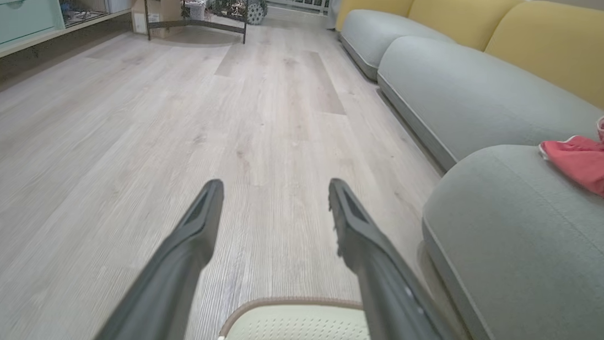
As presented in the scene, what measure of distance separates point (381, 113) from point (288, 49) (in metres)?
1.205

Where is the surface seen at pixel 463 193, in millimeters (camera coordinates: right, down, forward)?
(344, 50, 599)

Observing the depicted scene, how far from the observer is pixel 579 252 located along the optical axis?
396mm

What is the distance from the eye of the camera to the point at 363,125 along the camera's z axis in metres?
1.357

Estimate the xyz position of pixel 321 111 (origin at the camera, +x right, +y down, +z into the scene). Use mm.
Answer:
(100, -308, 1408)

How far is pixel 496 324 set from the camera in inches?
19.10

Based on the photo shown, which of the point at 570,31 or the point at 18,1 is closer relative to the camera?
the point at 18,1

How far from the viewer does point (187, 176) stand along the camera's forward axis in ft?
2.735

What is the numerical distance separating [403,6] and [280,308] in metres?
3.063

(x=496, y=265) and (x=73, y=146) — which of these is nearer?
(x=496, y=265)

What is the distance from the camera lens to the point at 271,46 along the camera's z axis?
229.2cm

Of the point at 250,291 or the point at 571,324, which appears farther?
the point at 250,291

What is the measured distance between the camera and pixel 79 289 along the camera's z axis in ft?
1.708

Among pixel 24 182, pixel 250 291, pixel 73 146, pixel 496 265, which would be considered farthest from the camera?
pixel 73 146

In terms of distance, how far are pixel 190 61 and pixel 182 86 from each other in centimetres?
41.9

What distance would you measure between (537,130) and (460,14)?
1617mm

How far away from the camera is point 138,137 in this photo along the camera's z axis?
3.082ft

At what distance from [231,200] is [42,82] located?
1.178 meters

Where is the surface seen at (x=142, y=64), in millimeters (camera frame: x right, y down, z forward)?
(-943, -625, 1484)

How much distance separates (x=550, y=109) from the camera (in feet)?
2.781

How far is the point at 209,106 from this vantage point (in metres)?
1.220

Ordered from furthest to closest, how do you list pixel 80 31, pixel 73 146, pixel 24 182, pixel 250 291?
pixel 80 31
pixel 73 146
pixel 24 182
pixel 250 291

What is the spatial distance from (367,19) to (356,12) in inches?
15.91
